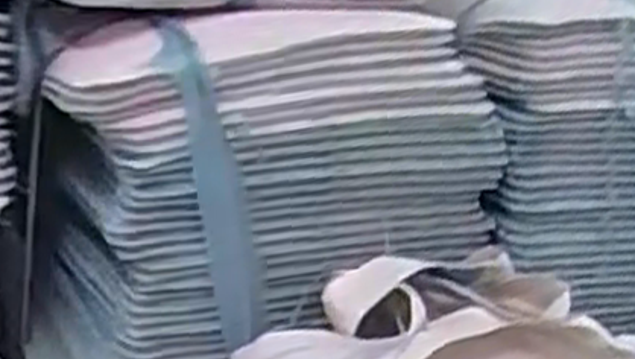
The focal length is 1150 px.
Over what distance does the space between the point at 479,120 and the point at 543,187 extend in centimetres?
8.3

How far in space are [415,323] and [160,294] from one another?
171 millimetres

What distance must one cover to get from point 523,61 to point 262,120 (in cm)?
22.3

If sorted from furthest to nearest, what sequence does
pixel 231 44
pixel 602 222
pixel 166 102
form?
pixel 602 222 > pixel 231 44 > pixel 166 102

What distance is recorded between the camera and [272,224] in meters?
0.80

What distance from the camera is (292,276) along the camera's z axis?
0.80 metres

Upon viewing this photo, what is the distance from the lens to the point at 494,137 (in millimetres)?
869

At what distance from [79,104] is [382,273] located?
0.23 metres

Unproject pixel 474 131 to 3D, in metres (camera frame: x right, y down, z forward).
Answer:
(0.118, -0.036, 0.860)

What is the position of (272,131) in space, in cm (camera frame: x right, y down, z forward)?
(-3.0, -3.2, 77.4)

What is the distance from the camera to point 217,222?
776mm

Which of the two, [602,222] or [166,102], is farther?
[602,222]

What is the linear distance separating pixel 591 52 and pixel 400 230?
0.680 ft

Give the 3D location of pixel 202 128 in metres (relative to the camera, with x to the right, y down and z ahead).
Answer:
(-0.074, -0.033, 0.745)

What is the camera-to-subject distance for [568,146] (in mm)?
897

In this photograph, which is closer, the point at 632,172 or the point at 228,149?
the point at 228,149

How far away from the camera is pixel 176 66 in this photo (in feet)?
2.33

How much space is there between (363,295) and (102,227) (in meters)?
0.18

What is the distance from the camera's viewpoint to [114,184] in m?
0.76

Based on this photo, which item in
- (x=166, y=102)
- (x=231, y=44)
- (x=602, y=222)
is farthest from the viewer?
(x=602, y=222)

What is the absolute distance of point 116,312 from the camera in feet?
2.54

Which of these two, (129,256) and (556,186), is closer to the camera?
(129,256)

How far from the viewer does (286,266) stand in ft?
2.63
